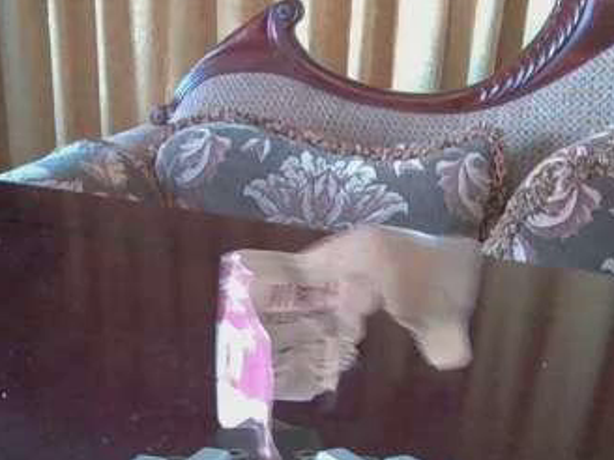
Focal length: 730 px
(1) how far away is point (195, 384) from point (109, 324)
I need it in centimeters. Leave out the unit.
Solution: 6.9
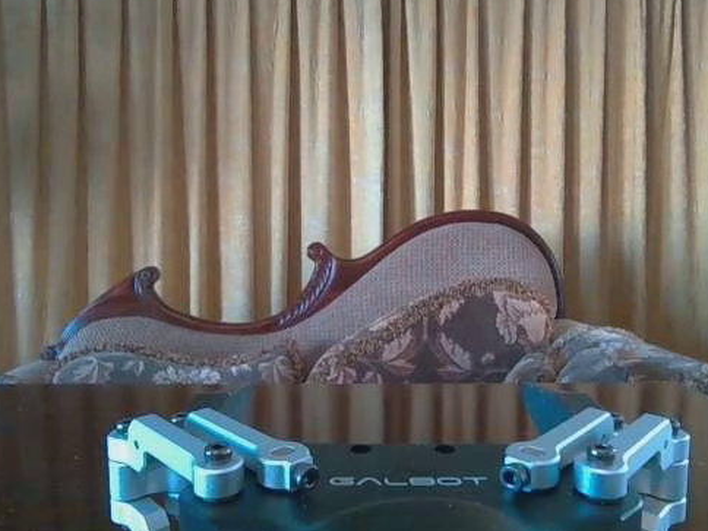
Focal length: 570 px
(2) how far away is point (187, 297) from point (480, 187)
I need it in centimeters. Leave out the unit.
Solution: 132.4
